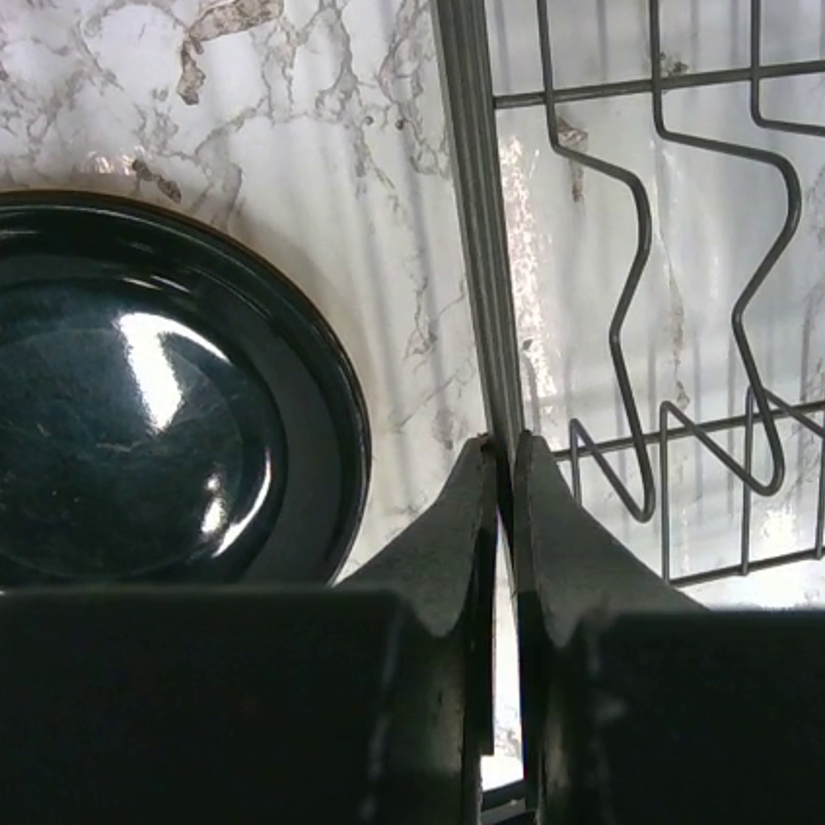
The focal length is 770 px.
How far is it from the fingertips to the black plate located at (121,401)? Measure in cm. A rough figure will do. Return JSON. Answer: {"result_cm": 13}
